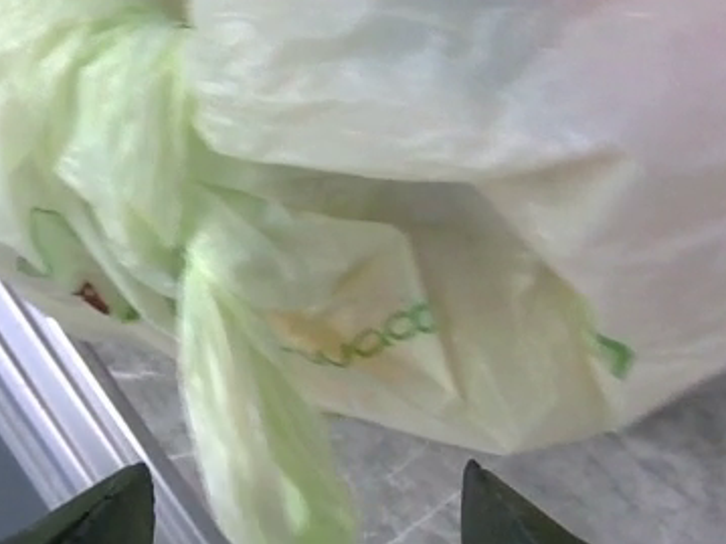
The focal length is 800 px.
Is the fingertip distance to the bag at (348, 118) shorter than 4.9 cm? (yes/no)
Answer: No.
